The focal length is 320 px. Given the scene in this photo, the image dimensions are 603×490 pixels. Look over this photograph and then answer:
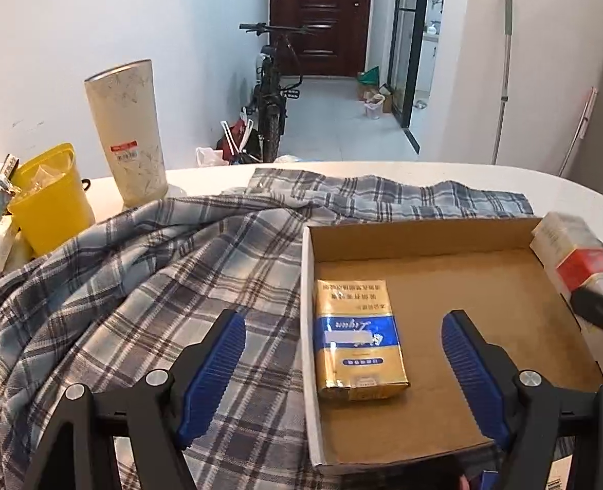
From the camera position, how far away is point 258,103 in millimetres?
2253

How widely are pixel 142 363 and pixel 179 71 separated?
4.611 feet

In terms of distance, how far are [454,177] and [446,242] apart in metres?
0.176

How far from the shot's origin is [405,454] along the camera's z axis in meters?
0.151

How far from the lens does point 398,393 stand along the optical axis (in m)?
0.182

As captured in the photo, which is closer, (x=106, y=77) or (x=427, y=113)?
(x=106, y=77)

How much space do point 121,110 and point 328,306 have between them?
0.281 meters

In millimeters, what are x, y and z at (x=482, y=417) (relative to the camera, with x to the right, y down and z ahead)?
(48, 49, 67)

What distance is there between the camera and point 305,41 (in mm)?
3302

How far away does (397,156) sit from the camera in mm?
2016

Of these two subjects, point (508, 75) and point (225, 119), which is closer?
point (508, 75)

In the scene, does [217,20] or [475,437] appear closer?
[475,437]

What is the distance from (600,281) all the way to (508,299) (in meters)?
0.103

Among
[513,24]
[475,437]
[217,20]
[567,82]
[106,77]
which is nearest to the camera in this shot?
[475,437]

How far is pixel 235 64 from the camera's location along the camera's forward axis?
6.871 ft

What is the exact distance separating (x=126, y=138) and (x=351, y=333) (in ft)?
0.973

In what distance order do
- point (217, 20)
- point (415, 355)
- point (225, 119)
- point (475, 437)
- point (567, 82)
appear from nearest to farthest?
point (475, 437) → point (415, 355) → point (567, 82) → point (217, 20) → point (225, 119)

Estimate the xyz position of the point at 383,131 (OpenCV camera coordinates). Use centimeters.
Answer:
(63.0, -89.6, 231.7)

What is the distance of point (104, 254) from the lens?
9.00 inches

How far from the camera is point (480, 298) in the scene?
0.230 metres

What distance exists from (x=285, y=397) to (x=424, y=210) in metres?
0.245

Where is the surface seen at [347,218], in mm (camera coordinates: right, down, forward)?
(47, -27, 324)

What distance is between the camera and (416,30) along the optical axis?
182.3 cm
